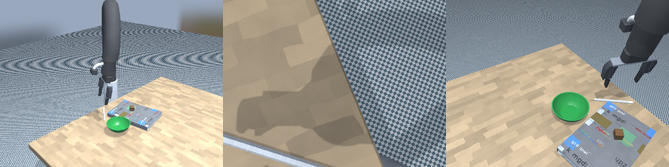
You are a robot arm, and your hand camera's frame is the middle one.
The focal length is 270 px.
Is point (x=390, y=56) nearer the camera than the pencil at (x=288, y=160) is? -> no
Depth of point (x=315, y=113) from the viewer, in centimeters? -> about 22.3 cm
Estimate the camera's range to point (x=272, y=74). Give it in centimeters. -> about 22.1 cm
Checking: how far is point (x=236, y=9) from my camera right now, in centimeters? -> about 22.2 cm
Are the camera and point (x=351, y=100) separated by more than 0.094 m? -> yes
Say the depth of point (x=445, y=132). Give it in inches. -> about 43.0 in
